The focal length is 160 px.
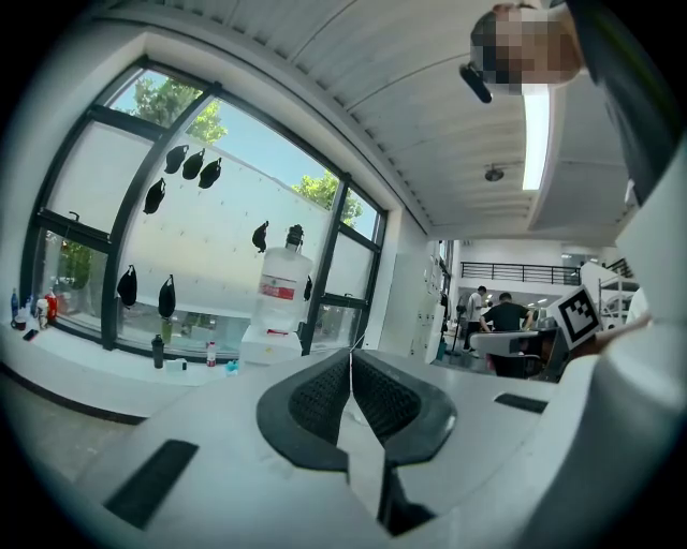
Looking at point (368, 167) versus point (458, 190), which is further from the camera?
point (458, 190)

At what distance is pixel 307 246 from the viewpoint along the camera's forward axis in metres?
1.586

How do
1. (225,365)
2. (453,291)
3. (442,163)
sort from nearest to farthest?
(225,365)
(442,163)
(453,291)

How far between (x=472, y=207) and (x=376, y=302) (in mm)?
2205

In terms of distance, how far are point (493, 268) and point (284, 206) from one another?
867.6 centimetres

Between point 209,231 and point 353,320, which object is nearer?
point 209,231

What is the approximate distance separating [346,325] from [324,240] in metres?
1.141

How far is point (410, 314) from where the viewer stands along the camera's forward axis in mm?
1844

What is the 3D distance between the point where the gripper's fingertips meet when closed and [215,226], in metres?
1.383

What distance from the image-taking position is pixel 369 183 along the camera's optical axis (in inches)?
76.05

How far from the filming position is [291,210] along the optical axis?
143.5 centimetres

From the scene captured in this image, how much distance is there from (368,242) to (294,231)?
4.759 feet

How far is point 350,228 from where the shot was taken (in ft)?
6.383

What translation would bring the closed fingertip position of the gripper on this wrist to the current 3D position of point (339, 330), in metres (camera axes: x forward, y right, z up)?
(1.915, -0.101, -0.705)

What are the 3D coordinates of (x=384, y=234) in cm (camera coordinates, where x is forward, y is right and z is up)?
(239.2, 57.4, 57.9)

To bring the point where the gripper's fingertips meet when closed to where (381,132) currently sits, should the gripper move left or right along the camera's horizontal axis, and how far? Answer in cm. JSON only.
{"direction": "right", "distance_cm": 36.7}

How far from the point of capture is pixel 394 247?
2231 millimetres

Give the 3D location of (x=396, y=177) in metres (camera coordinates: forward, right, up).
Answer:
(1.964, 0.670, 1.287)

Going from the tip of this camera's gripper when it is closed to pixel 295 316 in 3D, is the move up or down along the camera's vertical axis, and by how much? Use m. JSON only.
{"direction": "down", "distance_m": 0.184}

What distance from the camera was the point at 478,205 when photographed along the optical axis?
6.720 feet

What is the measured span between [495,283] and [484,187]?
21.831ft

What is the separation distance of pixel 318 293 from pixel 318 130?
1.621m

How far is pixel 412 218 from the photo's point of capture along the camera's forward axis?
8.519 ft

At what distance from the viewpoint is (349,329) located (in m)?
2.155

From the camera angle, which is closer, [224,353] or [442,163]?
[224,353]

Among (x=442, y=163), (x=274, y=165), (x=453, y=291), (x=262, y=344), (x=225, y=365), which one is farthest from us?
(x=453, y=291)

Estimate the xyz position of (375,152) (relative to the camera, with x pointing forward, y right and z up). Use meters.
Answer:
(1.599, 0.322, 1.373)
